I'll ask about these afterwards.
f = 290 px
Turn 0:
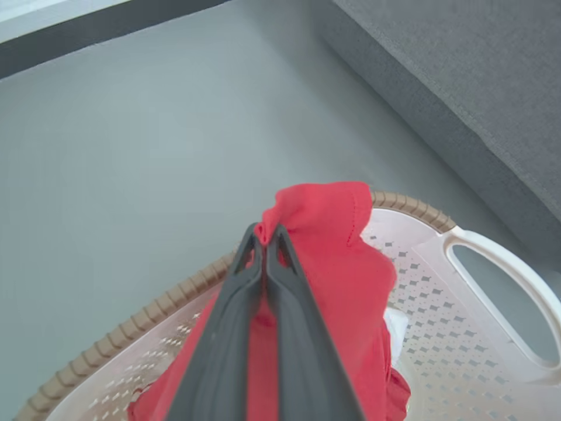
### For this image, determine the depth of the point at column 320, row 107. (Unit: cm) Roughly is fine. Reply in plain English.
From where the picture was taken, the point at column 320, row 107 is about 43 centimetres away.

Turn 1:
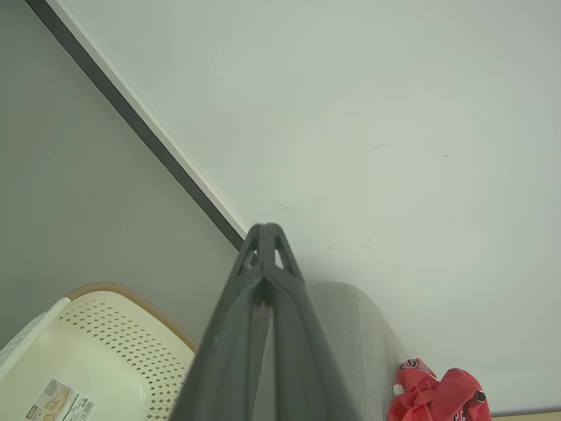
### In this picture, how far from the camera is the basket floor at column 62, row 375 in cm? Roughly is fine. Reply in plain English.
The camera sees the basket floor at column 62, row 375 at a depth of 38 centimetres.

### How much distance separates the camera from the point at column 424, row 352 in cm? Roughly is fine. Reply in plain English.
The estimated depth of the point at column 424, row 352 from the camera is 104 centimetres.

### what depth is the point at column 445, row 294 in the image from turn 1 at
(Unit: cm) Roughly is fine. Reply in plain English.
The point at column 445, row 294 in the image from turn 1 appears at a camera distance of 86 centimetres.

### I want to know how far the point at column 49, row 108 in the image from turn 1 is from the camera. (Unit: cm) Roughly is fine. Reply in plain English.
Measured from the camera, the point at column 49, row 108 in the image from turn 1 is 51 centimetres away.

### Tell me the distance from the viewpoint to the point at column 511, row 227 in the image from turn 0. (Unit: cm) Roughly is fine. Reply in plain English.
The depth of the point at column 511, row 227 in the image from turn 0 is 31 centimetres.

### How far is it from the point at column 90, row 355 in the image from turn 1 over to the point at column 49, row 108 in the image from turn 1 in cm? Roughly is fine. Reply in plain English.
From the point at column 90, row 355 in the image from turn 1 to the point at column 49, row 108 in the image from turn 1 it is 46 centimetres.

